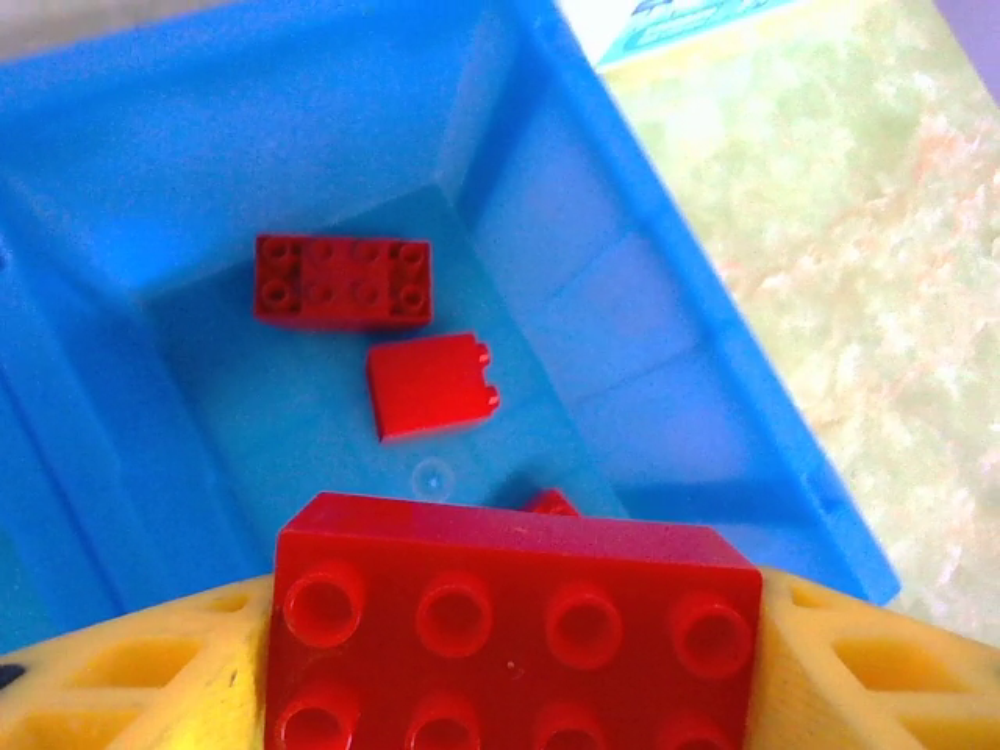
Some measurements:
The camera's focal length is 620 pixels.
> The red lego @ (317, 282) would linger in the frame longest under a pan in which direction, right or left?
left
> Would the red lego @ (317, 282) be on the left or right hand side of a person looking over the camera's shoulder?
left
